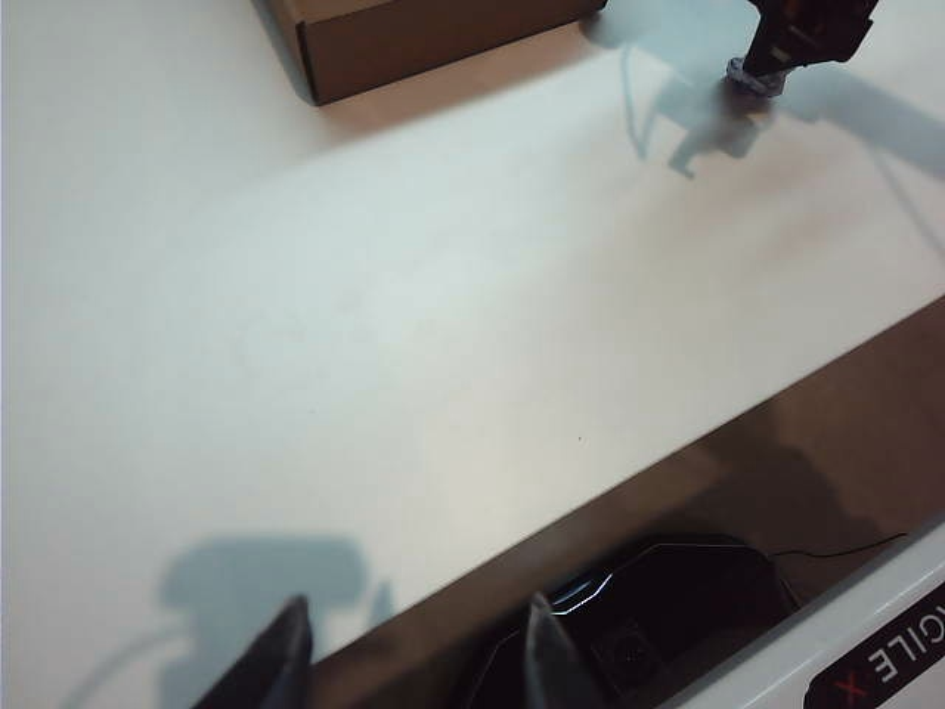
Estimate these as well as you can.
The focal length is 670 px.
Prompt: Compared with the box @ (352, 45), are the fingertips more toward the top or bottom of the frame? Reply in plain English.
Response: The fingertips are closer to the bottom edge than the box @ (352, 45).

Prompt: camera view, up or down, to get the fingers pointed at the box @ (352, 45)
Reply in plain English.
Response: In this camera frame, the fingers aim at the box @ (352, 45) once they move up.

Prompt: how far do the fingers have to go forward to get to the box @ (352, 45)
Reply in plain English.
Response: Only counting the approach direction, the box @ (352, 45) is forward of the fingertip plane by 344 millimetres.

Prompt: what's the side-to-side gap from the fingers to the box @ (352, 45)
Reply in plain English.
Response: To line the gripper up with the box @ (352, 45), it needs to move 68 millimetres left.

